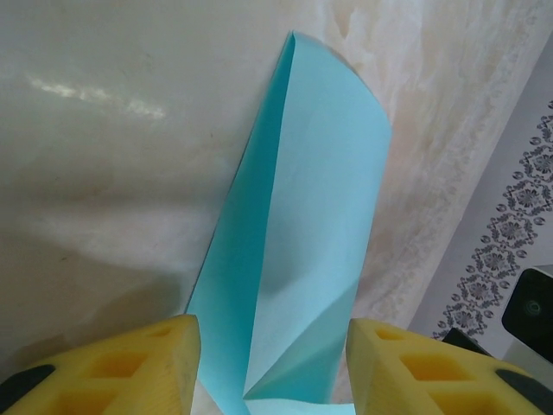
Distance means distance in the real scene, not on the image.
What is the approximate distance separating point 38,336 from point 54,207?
0.094ft

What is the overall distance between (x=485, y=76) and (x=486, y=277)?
420 millimetres

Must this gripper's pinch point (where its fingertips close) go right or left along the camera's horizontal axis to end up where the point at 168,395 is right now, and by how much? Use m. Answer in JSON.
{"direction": "left", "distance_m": 0.022}

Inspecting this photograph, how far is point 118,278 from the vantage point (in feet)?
0.255

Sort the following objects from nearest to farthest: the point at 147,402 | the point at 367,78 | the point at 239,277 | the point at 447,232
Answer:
1. the point at 147,402
2. the point at 239,277
3. the point at 367,78
4. the point at 447,232

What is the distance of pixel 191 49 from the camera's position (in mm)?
69

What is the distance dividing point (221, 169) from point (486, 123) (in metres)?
0.391

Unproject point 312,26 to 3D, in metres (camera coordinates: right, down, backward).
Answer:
(0.012, -0.051, -0.094)

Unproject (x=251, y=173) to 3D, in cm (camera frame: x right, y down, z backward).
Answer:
(-0.5, -1.0, -9.7)

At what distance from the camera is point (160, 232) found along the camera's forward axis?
82mm

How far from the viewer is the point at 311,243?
12.7 centimetres

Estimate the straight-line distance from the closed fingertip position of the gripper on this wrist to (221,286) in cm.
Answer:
2.2

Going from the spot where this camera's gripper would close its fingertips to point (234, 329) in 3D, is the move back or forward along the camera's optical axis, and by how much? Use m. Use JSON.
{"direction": "forward", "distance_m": 0.018}

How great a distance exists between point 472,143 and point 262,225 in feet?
1.114

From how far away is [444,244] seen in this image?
51.6 centimetres

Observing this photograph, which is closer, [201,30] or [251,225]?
[201,30]

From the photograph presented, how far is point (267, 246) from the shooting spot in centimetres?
11.0

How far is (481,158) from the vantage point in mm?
458

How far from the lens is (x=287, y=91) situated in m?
0.094

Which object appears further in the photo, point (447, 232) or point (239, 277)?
point (447, 232)

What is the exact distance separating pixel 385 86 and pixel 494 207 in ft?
1.758

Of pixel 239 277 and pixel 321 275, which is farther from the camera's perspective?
pixel 321 275

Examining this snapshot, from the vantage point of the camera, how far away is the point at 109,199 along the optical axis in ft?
0.224

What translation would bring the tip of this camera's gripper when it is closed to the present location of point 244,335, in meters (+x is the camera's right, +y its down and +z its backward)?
(-0.009, 0.008, -0.020)

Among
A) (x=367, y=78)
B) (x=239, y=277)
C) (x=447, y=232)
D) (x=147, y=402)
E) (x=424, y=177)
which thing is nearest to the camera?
(x=147, y=402)

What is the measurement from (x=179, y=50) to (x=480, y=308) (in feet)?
2.192

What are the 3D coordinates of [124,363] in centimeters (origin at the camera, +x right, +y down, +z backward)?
(-3.1, 3.3, -7.2)
